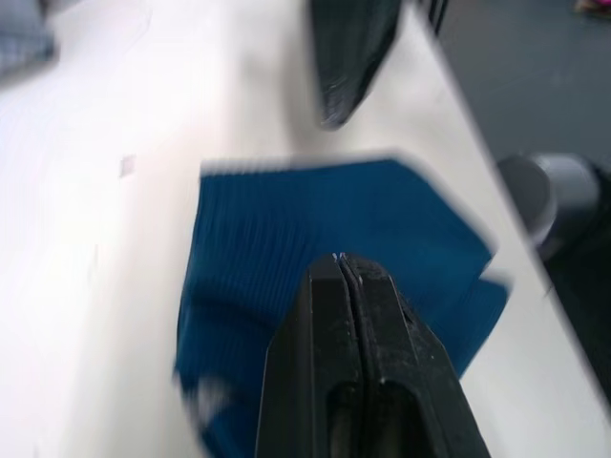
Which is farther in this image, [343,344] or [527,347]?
[527,347]

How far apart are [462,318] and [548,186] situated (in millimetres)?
234

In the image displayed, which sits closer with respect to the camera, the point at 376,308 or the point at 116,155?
the point at 376,308

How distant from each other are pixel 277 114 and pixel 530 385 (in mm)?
155

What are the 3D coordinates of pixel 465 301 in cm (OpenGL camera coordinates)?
(4.8, -2.2, -11.2)

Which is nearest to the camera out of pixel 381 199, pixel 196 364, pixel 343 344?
pixel 343 344

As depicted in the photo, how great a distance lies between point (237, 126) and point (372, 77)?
8.4 cm

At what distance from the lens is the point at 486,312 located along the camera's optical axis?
11.8 centimetres

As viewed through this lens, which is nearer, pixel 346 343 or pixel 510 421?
pixel 346 343

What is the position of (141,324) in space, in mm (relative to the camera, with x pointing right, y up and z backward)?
(-57, -34, -132)

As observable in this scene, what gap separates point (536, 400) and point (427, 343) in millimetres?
79

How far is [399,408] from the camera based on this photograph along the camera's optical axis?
0.181 feet

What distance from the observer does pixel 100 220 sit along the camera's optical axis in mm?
160

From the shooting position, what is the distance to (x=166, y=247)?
5.84 inches

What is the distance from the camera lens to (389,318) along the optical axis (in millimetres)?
65

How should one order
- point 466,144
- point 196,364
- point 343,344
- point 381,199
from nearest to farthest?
point 343,344
point 196,364
point 381,199
point 466,144

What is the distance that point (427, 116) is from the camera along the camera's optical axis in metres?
0.188

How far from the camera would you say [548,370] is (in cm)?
11.9

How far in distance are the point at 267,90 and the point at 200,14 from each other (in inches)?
3.85

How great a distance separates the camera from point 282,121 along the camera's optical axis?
0.189 metres

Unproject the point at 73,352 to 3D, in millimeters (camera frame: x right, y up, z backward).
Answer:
(-80, -43, -128)

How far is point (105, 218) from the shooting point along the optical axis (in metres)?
0.160

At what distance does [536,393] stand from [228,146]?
0.509ft
